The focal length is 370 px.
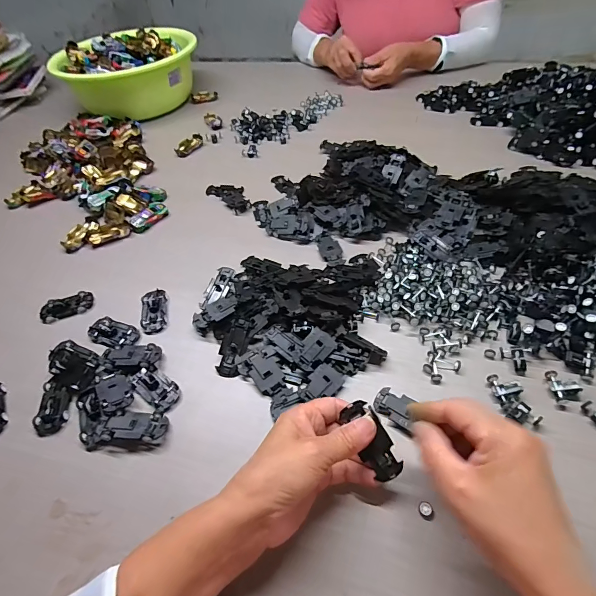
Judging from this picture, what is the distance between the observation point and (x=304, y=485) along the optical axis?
0.263 m

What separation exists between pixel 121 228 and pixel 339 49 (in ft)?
2.078

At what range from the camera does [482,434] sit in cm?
24.1

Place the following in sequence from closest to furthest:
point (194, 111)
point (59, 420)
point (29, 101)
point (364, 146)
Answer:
point (59, 420), point (364, 146), point (194, 111), point (29, 101)

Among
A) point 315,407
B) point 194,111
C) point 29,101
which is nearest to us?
point 315,407

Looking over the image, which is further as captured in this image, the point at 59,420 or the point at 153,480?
the point at 59,420

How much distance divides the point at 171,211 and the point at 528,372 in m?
0.548

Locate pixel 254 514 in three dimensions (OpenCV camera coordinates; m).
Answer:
(-0.030, 0.147, 0.253)

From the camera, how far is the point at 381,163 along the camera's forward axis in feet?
1.959

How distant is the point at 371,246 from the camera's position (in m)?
0.512

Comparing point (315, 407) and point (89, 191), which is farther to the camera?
point (89, 191)

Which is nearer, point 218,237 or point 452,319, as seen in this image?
point 452,319

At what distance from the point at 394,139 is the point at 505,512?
66.2 cm

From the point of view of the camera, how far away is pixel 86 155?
2.263ft

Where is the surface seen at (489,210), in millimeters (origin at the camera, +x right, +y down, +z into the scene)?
(263, -120, 508)

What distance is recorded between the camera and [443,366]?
38.7 centimetres

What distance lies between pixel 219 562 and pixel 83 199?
587mm

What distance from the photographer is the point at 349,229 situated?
1.723 feet

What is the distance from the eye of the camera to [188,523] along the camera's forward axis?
25.7cm

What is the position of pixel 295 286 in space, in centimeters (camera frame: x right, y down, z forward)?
(-0.3, -1.4, 43.8)

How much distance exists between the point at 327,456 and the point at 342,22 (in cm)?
109.7

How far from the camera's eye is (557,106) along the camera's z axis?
65.2 centimetres

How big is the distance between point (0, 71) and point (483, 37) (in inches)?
45.09
